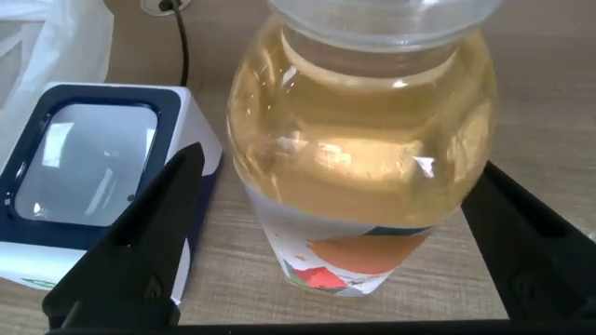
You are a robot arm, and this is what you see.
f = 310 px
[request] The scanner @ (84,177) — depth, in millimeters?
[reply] ~161 mm
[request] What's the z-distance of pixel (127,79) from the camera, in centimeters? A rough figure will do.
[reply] ~26 cm
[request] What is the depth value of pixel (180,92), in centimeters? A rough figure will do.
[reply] ~17 cm
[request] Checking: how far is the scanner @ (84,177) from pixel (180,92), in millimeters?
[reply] ~69 mm
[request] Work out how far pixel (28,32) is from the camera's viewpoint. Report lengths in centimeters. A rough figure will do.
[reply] ~27 cm
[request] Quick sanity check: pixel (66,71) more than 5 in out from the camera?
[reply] yes
